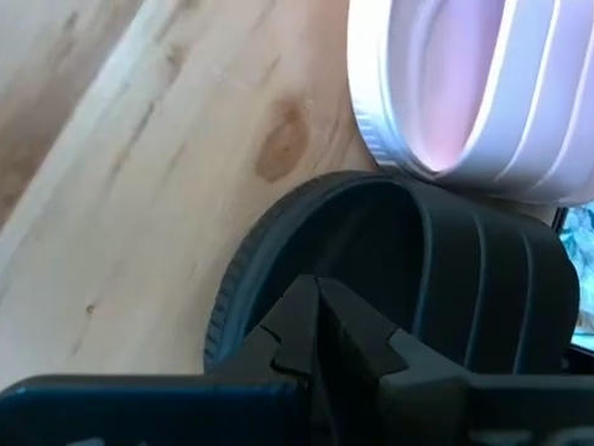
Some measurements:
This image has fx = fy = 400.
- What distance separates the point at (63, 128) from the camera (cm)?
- approx. 10.5 cm
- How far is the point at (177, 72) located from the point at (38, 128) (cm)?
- approx. 4.2 cm
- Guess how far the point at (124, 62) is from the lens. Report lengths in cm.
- approx. 11.2 cm
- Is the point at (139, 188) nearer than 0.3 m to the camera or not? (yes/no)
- yes
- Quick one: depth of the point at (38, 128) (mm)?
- approx. 101 mm
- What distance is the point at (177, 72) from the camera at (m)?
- approx. 0.122 m
